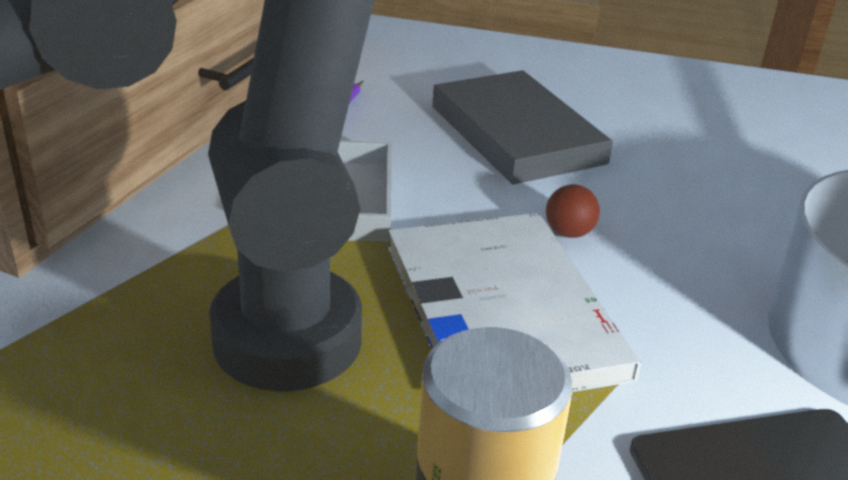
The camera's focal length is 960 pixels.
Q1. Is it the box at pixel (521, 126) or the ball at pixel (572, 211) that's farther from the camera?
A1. the box

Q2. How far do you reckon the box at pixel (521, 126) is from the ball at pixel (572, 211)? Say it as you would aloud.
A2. one hundred fifty-four millimetres

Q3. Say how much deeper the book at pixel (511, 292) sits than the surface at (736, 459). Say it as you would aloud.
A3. one hundred eight millimetres

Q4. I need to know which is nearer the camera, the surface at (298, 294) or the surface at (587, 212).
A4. the surface at (298, 294)

